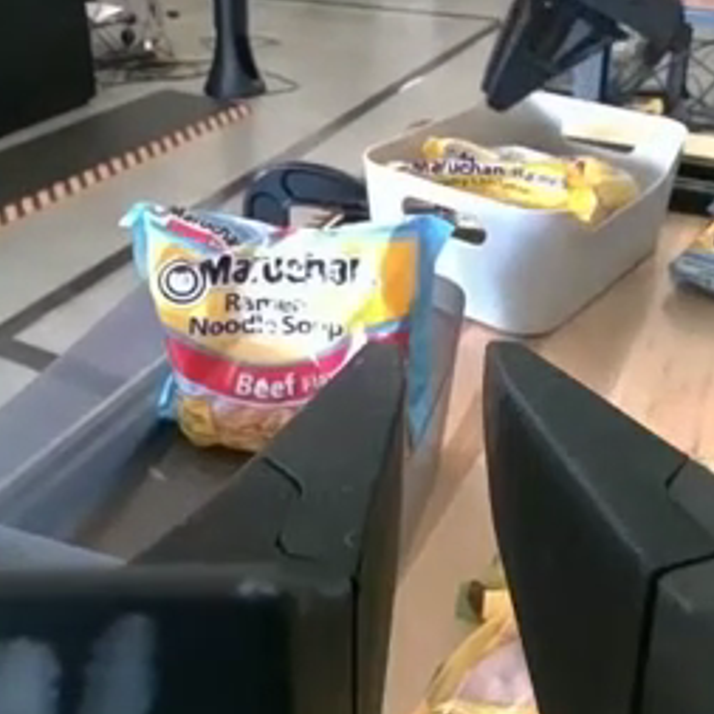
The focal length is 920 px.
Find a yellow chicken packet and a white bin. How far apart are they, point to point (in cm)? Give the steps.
Yellow chicken packet: at (517, 176), depth ≈ 52.0 cm
White bin: at (543, 261), depth ≈ 49.4 cm
Offset in the image plane ≈ 4.8 cm
Depth offset = 52.0 - 49.4 = 2.6 cm
Total distance = sqrt(offset in the image plane^2 + depth offset^2) = sqrt(4.8^2 + 2.6^2) = 5.5 cm
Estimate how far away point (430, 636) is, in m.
0.33
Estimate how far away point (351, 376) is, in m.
0.09
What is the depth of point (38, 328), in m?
2.19
